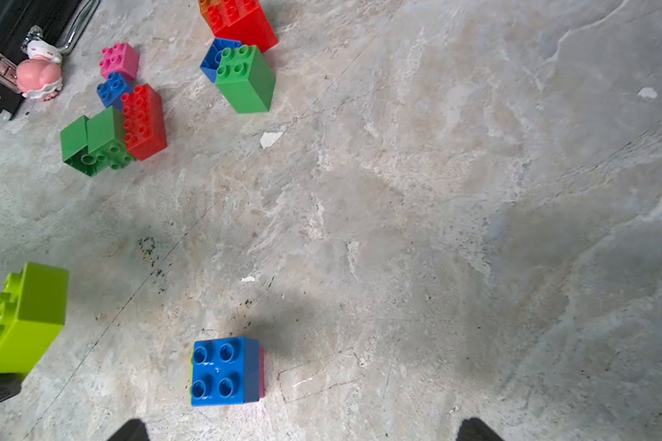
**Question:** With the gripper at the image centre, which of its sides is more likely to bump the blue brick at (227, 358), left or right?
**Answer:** Left

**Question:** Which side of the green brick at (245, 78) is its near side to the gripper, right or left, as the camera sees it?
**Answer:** Right

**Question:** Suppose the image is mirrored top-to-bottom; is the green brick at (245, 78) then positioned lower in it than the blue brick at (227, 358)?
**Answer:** Yes

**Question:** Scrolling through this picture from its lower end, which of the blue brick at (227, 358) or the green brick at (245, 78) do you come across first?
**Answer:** The blue brick

